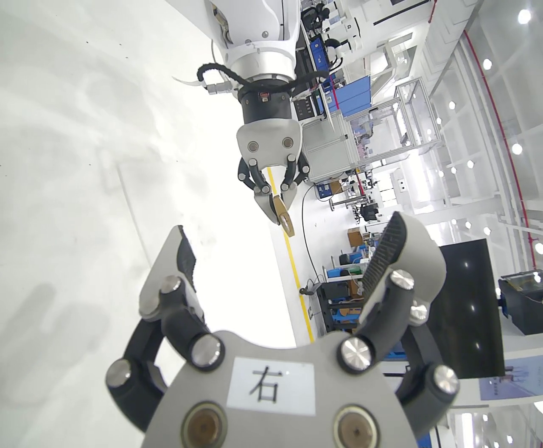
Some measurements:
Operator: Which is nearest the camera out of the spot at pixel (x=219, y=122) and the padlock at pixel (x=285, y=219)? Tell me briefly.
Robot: the padlock at pixel (x=285, y=219)
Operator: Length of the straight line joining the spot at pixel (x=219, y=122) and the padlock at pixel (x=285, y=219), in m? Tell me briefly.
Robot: About 0.40 meters apart.
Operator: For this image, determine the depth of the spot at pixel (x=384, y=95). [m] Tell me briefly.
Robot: Approximately 6.72 meters.
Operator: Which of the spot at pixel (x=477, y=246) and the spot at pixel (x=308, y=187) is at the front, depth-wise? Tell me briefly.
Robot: The spot at pixel (x=477, y=246) is in front.
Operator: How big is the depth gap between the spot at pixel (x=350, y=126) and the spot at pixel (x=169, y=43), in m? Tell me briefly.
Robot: It's 2.78 meters deeper.
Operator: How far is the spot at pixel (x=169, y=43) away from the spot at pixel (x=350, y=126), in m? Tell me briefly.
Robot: I'd say 3.30 meters.
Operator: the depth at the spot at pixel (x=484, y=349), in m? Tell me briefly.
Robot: It's 1.67 meters away.
